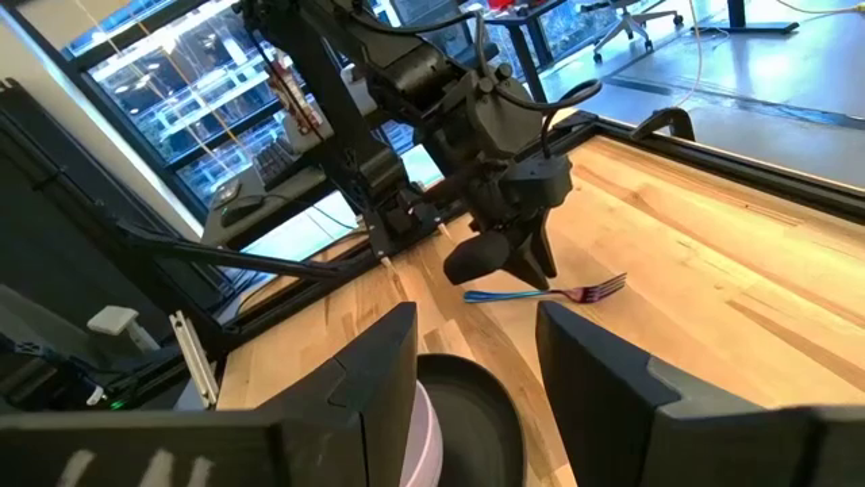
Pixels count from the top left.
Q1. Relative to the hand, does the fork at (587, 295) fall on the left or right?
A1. right

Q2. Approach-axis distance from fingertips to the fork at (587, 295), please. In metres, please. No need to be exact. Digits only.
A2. 0.33

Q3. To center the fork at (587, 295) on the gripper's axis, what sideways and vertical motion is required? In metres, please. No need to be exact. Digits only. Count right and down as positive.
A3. (0.15, 0.16)

